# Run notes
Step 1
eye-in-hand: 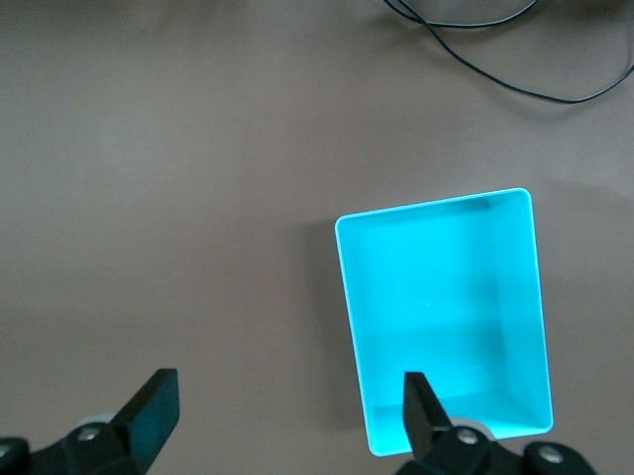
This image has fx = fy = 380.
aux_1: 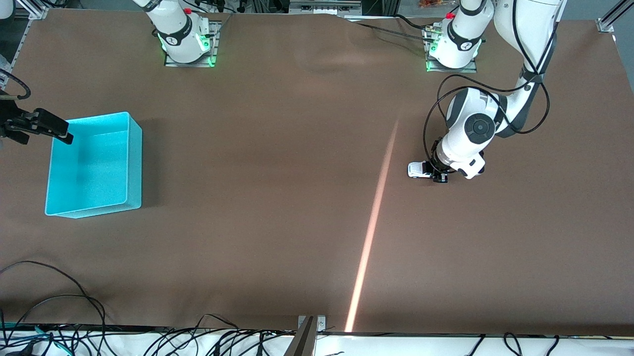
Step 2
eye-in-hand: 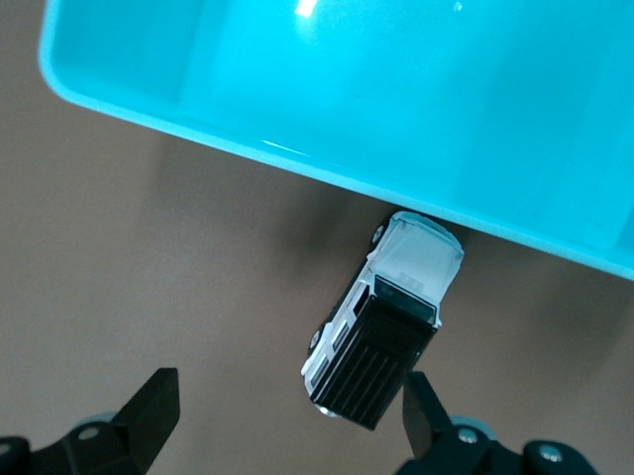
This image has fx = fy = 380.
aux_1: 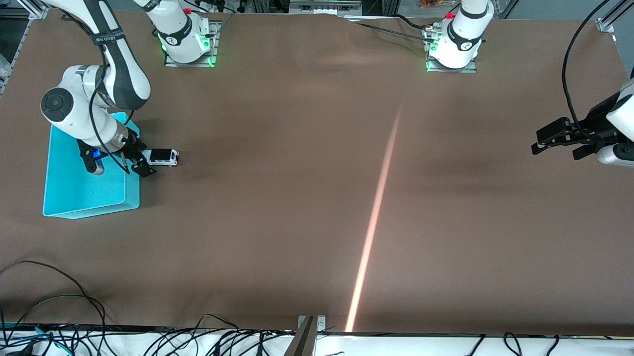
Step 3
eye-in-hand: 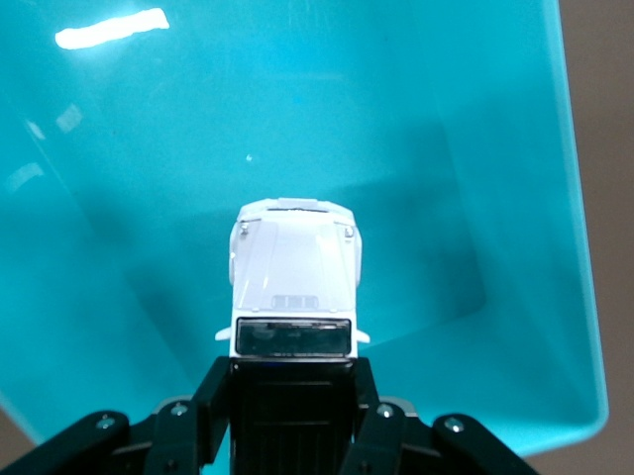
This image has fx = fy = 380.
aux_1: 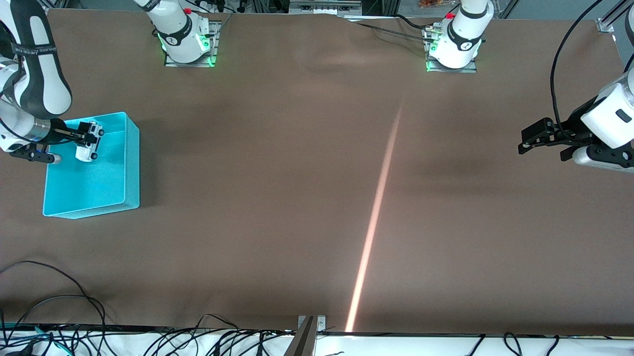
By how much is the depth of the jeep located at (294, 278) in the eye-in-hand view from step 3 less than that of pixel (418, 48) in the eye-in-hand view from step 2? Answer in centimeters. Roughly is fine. 8 centimetres
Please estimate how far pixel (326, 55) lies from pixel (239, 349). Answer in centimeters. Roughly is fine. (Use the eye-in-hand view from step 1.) 46 centimetres
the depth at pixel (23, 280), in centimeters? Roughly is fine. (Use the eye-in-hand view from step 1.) 59 centimetres
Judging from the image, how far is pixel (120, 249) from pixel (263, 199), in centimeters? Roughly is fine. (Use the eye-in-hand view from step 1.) 23 centimetres
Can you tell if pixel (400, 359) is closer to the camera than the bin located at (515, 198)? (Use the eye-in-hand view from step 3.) no
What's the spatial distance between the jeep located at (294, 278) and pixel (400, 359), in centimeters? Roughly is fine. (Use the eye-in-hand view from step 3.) 15 centimetres
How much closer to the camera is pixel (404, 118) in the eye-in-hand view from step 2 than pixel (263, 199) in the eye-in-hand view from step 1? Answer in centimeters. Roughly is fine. 33 centimetres
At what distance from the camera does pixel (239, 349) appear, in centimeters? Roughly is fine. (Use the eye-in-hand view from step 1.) 59 centimetres
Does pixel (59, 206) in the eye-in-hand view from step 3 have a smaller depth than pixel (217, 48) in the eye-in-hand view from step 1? yes
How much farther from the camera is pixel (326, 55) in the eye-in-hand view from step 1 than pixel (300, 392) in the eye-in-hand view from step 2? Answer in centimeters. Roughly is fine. 28 centimetres
